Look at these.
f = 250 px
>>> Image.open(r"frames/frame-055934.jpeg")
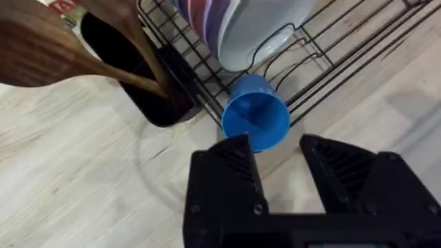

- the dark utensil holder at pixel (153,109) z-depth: 0.30 m
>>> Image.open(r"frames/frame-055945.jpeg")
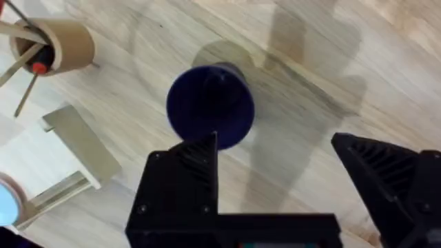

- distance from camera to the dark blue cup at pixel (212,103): 0.30 m
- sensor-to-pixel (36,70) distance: 0.25 m
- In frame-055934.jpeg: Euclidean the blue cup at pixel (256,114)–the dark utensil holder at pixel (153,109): 0.14 m
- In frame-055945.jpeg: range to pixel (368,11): 0.26 m
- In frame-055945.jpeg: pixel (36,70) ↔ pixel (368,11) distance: 0.35 m
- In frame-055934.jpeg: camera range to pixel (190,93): 0.28 m
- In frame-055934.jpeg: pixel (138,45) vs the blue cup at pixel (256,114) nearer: pixel (138,45)
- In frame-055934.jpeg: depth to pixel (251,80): 0.31 m
